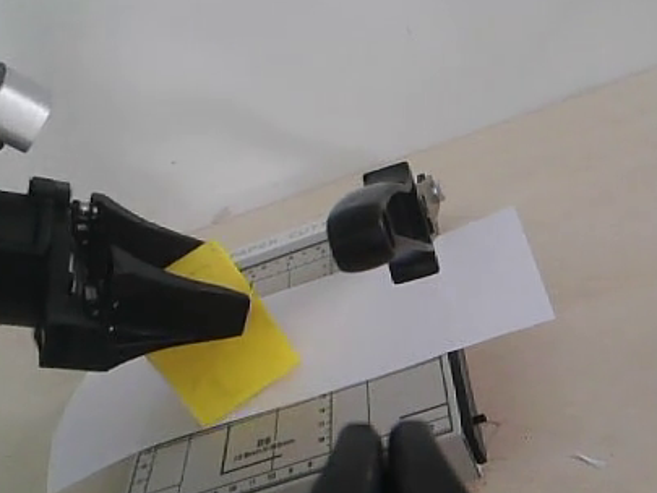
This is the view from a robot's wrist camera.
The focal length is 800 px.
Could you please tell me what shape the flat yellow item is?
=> Roughly square
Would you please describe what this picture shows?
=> A black robotic gripper holds a yellow piece of paper over a white sheet lying on a paper cutter, which rests on a light wooden surface.
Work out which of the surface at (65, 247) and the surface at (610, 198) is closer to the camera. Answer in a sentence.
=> The surface at (65, 247) sits closer.
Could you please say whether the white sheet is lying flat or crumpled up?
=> Lying mostly flat
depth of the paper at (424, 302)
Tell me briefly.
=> Close to 17.3 inches.
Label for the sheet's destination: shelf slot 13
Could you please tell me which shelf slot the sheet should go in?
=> The sheet should go in shelf slot 13.
